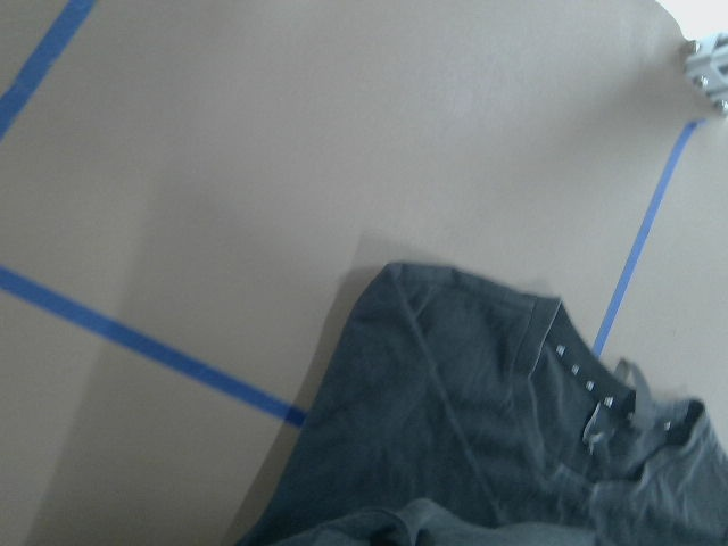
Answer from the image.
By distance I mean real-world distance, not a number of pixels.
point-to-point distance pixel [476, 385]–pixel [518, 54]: 229 mm
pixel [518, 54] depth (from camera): 367 mm
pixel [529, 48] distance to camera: 371 mm
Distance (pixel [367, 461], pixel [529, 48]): 299 mm
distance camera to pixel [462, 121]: 348 mm
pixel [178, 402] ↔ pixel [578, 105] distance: 338 mm
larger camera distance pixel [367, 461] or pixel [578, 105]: pixel [578, 105]
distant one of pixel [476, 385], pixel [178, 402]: pixel [476, 385]
